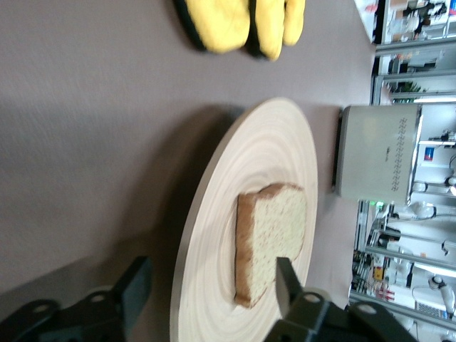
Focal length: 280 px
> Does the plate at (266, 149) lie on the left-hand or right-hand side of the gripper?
right
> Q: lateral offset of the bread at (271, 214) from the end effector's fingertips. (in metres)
0.051 m right
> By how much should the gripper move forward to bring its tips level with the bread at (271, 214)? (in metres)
0.111 m
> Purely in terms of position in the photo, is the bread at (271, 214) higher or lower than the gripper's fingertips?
higher
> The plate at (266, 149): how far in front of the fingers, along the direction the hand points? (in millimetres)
114 mm
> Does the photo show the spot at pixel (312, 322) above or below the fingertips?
below
